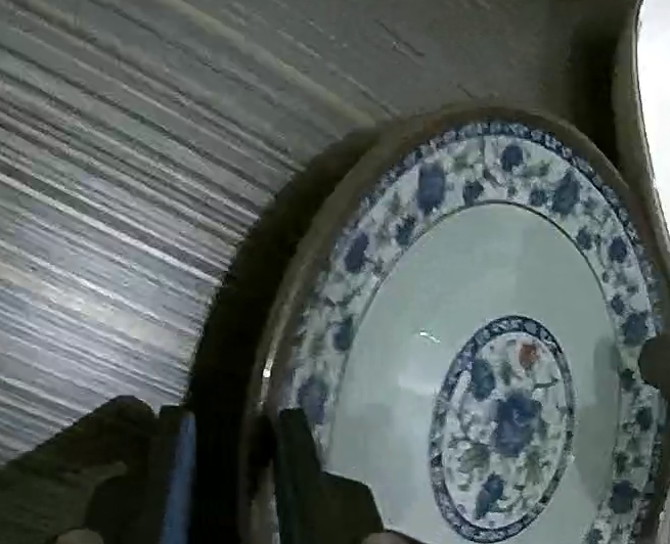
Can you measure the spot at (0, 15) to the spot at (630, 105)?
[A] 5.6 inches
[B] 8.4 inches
[B] 8.4 inches

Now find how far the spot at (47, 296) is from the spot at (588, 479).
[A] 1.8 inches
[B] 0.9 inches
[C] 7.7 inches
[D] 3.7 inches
[C] 7.7 inches

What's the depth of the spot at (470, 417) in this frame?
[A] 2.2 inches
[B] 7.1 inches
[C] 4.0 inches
[B] 7.1 inches

